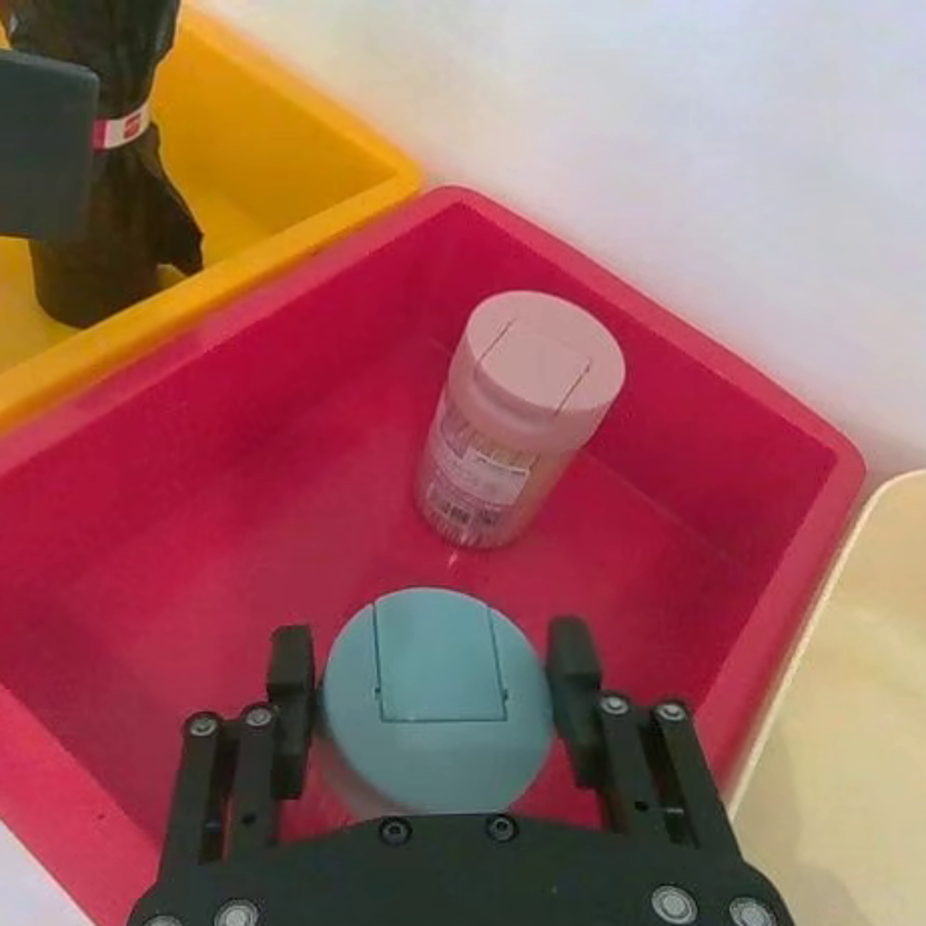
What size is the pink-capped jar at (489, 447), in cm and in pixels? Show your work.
Physical size ≈ 8.8 cm
Endpoints: (440, 532), (573, 305)
Apparent size = √((573 - 440)² + (532 - 305)²) = 263 px
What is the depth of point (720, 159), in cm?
25.5
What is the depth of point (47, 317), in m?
0.300
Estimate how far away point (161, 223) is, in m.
0.277
